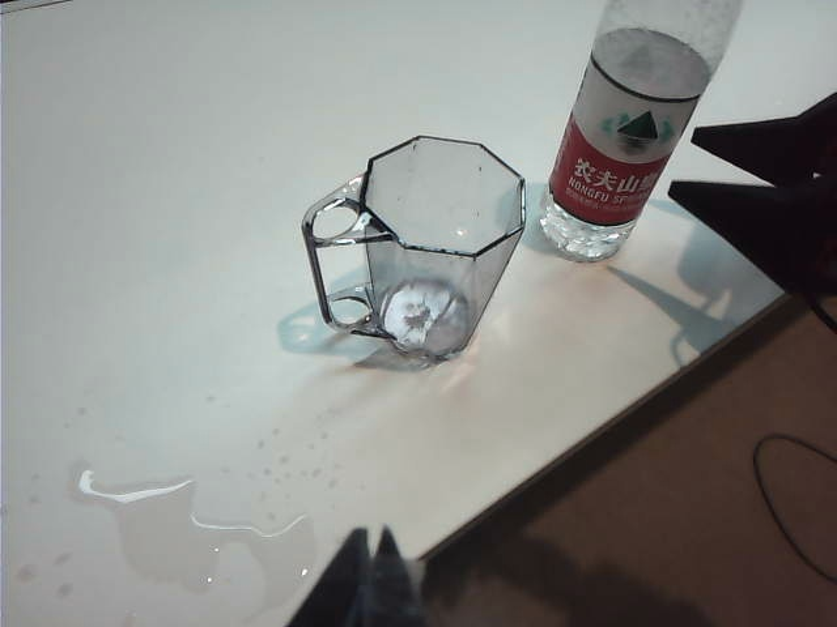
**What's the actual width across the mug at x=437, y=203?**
roughly 9.3 centimetres

